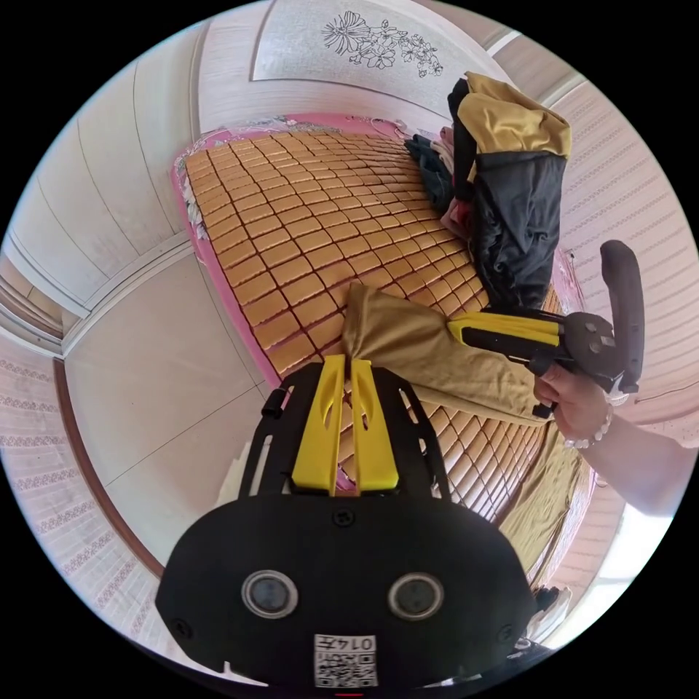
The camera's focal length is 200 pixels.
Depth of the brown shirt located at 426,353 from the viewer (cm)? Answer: I'd say 22.2 cm.
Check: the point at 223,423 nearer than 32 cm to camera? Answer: No.
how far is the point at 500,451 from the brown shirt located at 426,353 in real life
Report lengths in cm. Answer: Looks like 19.8 cm.
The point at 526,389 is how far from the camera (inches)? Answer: 10.9 in.
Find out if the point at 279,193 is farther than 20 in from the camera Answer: No.
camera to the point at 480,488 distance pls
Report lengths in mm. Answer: Looks like 214 mm.
